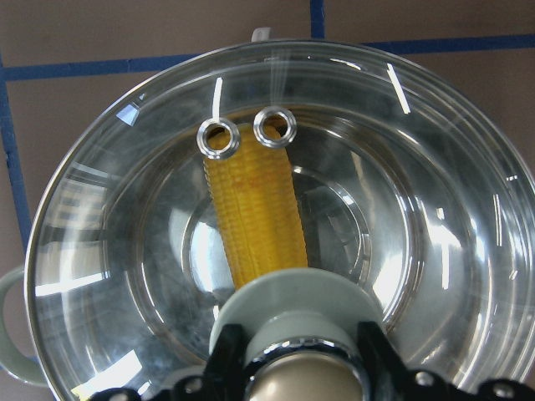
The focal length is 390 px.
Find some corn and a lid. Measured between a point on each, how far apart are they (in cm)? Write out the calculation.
Corn: pixel (252, 184), depth ~ 21.2 cm
Lid: pixel (413, 200), depth ~ 25.3 cm
Difference across the image ~ 10.4 cm
Depth difference = 25.3 - 21.2 = 4.1 cm
Total distance = sqrt(difference across the image**2 + depth difference**2) = sqrt(10.4**2 + 4.1**2) = 11.2 cm
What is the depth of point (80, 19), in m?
0.279
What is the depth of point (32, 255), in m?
0.167
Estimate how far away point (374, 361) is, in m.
0.132
